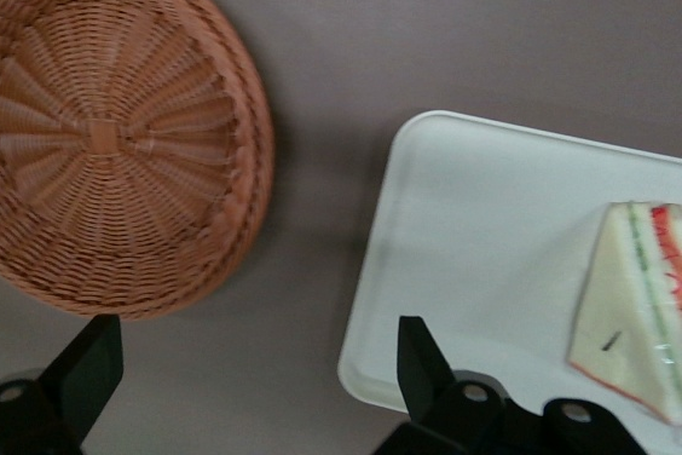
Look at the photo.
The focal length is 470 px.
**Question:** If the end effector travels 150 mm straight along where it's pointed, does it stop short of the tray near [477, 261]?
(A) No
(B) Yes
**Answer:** (B)

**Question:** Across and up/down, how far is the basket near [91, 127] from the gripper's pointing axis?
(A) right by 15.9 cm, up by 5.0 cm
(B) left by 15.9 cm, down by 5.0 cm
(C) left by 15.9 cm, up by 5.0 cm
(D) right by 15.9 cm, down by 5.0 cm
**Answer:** (C)

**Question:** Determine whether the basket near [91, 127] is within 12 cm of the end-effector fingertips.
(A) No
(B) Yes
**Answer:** (A)

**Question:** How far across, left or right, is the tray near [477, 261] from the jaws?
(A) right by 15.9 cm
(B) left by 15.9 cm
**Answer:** (A)

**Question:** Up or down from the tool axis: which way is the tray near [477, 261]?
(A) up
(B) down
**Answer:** (B)

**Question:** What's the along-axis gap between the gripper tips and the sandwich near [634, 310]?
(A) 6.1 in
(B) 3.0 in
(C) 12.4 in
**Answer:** (A)

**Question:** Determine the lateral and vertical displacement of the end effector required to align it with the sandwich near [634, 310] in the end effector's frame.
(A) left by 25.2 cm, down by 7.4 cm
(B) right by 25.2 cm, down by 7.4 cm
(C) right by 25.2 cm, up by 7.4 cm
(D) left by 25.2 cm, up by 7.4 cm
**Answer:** (B)

